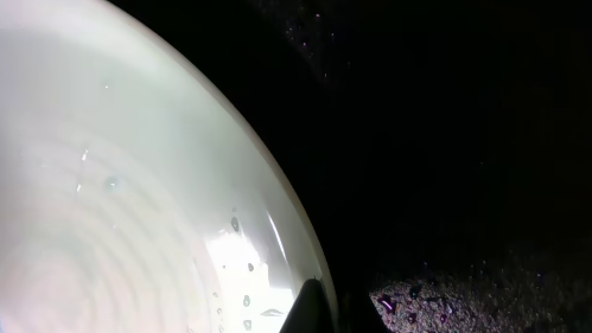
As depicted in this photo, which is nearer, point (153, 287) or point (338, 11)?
point (338, 11)

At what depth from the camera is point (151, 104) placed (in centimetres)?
9.8

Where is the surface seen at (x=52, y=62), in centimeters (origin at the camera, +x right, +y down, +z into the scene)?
(-6.1, -2.6, 10.1)

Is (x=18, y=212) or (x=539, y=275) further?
(x=18, y=212)

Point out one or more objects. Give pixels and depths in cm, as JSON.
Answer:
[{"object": "plate", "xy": [102, 217], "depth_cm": 10.9}]

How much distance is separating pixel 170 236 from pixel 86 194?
0.026m

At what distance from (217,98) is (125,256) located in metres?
0.053

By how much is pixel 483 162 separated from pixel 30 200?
122 millimetres

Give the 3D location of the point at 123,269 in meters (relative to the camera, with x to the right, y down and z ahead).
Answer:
(-0.048, 0.029, 0.112)

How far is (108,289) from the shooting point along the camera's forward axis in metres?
0.115

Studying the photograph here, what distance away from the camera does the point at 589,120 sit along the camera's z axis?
0.258 ft

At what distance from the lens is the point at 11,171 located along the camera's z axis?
4.42 inches

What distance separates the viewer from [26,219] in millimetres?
115

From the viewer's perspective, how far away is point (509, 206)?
87 millimetres

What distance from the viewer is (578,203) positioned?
83mm

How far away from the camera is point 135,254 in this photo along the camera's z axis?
110mm

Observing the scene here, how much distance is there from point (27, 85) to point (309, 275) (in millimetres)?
88

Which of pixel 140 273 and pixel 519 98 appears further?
pixel 140 273
